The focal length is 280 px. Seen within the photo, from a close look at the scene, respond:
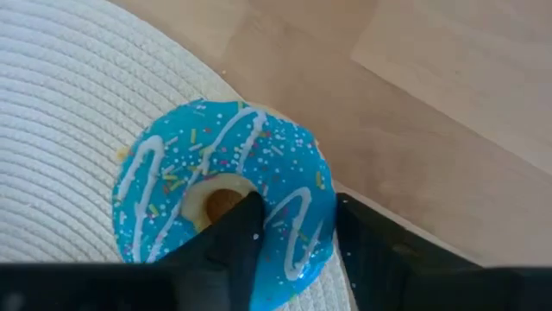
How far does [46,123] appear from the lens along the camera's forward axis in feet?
0.40

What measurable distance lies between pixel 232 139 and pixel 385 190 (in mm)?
73

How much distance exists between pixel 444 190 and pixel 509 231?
1.40 inches

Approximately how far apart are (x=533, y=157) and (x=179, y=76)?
0.16m

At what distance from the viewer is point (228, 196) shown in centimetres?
10.7

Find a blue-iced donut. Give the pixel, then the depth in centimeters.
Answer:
(223, 199), 10.7 centimeters

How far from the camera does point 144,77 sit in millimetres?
118

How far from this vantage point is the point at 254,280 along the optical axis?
3.71 inches

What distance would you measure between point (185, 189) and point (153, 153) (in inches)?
0.65

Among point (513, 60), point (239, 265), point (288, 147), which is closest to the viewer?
point (239, 265)

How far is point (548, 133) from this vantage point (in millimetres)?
119

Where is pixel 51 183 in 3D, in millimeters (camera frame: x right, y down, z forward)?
(-102, 13, 124)

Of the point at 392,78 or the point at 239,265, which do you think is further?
the point at 392,78

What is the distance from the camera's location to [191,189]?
9.6 centimetres

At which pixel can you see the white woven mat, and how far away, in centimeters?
(59, 130), 12.2 centimeters

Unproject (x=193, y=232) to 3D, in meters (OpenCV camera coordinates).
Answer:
(-0.029, 0.027, 0.097)

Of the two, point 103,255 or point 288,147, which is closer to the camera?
point 288,147

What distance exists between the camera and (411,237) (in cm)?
6.7

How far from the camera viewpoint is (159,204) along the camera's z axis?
95 mm

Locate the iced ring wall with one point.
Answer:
(297, 207)
